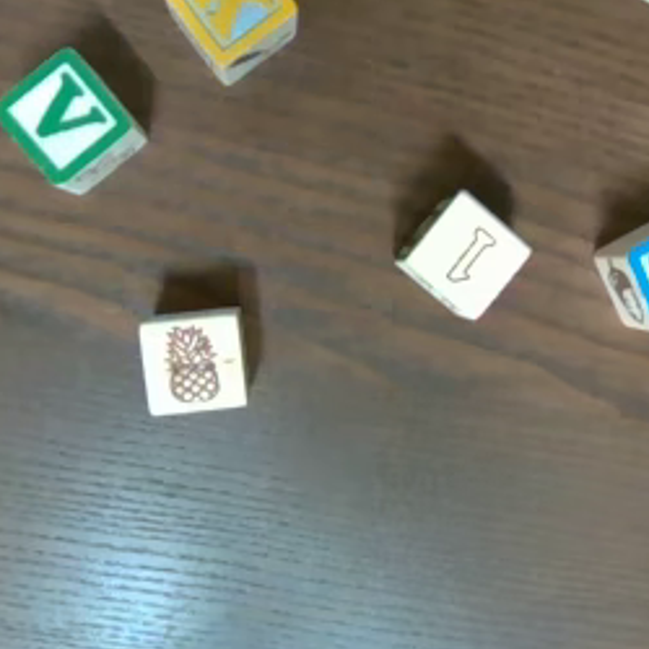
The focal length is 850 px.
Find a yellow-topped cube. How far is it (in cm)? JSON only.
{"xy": [229, 1], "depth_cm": 25.0}
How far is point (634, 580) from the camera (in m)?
0.32
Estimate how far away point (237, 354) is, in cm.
26.3
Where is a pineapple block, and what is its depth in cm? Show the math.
Location: (195, 338)
Opposite edges: (143, 368), (243, 357)
Size in pixels = √((243 − 143)² + (368 − 357)²) = 101 px
True size ≈ 3.1 cm
Depth = focal length × true size ÷ size in pixels = 850 × 3.1 ÷ 101 = 26.1 cm
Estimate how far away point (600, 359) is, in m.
0.31
